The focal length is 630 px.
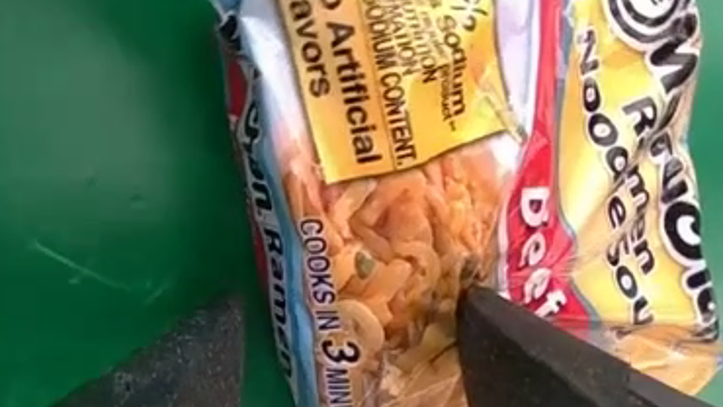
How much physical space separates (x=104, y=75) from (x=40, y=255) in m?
0.031

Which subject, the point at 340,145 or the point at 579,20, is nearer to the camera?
the point at 340,145

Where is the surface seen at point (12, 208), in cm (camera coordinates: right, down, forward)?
(-5.4, 0.1, 9.3)

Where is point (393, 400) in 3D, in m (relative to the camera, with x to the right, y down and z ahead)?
(0.005, 0.032, 0.103)

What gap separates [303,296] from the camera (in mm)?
94

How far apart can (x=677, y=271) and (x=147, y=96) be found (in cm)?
11.0

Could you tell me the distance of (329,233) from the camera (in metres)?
0.091

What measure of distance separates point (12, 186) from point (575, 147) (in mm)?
95

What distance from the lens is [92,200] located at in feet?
0.327

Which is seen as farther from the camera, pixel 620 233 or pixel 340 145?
pixel 620 233

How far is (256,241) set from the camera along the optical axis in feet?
0.331

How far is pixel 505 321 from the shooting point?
0.304ft

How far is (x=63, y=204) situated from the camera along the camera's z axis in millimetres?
97

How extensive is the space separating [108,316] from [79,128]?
32 millimetres

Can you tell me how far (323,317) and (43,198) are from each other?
48 millimetres

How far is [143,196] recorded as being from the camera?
0.342 feet

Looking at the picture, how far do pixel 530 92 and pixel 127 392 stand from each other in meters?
0.075

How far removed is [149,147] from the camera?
0.104 metres

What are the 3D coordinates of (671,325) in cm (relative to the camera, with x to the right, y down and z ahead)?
(6.2, 2.5, 13.5)

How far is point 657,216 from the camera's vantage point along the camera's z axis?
0.132m

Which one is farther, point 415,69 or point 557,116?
point 557,116
